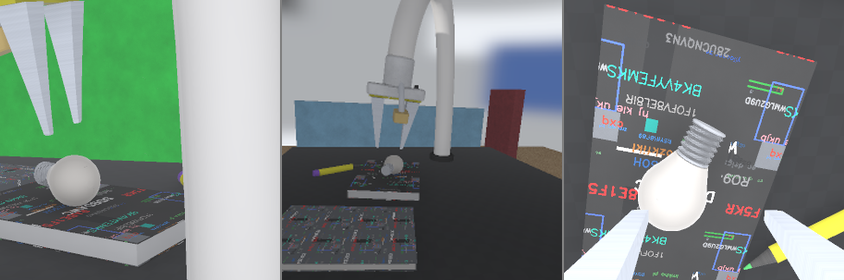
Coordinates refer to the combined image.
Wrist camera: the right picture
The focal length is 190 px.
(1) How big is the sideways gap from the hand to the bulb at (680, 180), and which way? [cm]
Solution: left: 1.3
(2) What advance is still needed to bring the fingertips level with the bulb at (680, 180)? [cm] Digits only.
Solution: 3.1
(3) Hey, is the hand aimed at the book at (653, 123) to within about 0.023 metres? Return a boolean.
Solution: false
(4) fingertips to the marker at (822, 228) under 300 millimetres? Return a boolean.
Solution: true
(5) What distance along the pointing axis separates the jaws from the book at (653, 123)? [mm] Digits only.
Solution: 69
